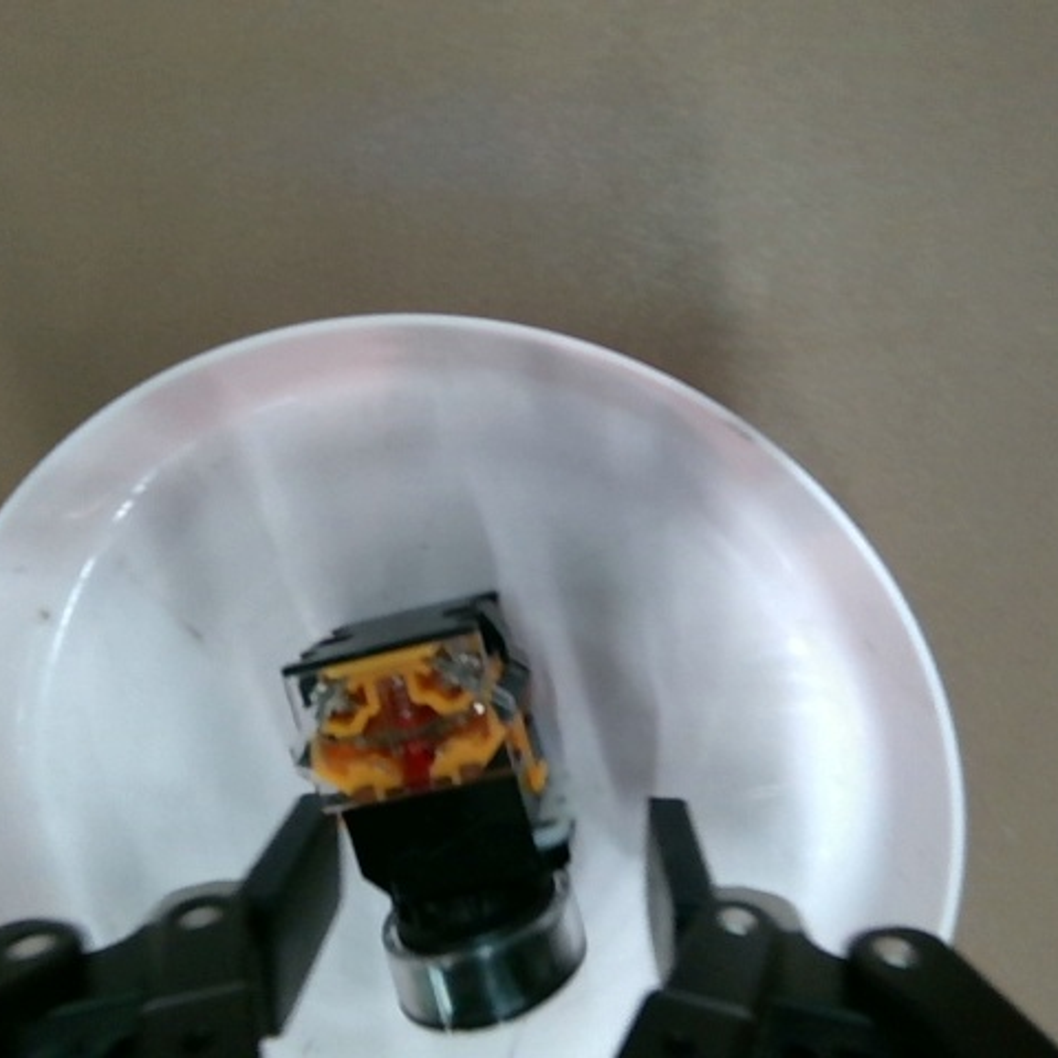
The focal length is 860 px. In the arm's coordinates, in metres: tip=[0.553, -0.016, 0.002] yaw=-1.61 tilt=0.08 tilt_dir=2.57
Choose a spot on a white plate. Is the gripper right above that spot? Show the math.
White plate: pixel (320, 474)
Where the gripper would land: (498, 843)
Offset right in the picture ≈ -0.030 m
Offset up in the picture ≈ 0.072 m
Picture right, in the arm's axes = (cos(yaw), sin(yaw)) = (cos(-1.61), sin(-1.61)) = (-0.039, -0.999)
Picture up, in the arm's axes = (-sin(yaw), cos(yaw)) = (0.999, -0.039)
Move = offset right × picture right + offset up × picture up = -0.030 × (-0.039, -0.999) + 0.072 × (0.999, -0.039) = (0.073, 0.027) m
Goal = tip + move = (0.553, -0.016) + (0.073, 0.027) = (0.626, 0.011) m
Distance to move = √(0.073² + 0.027²) = 0.078 m
Lined up (within 0.02 m)? 0.078 ≥ 0.02, so no
